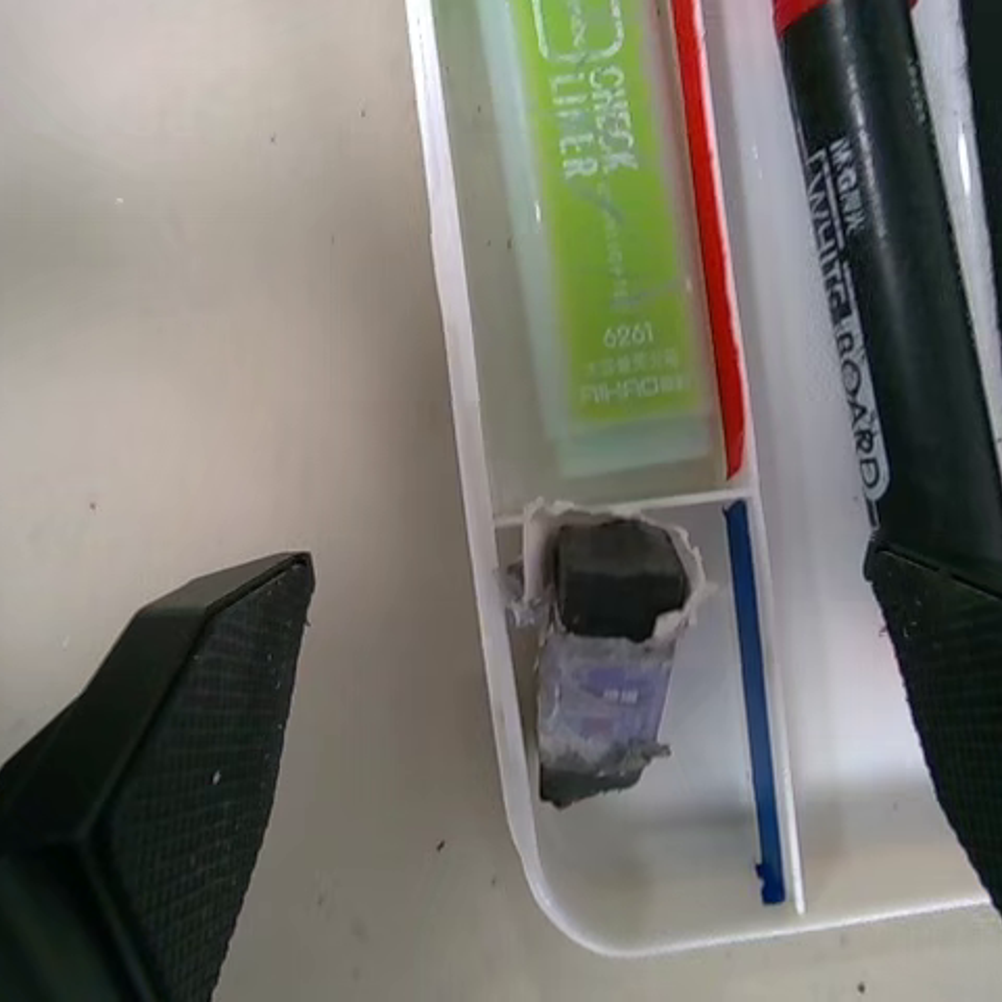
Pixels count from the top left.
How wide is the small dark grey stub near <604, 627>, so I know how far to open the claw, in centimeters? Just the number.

1.7

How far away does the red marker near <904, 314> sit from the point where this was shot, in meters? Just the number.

0.114

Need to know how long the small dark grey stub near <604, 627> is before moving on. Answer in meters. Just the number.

0.036

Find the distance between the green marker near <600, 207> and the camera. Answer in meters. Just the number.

0.111

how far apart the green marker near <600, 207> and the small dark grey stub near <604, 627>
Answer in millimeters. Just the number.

56

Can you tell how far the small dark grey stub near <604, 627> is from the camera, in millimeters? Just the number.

102

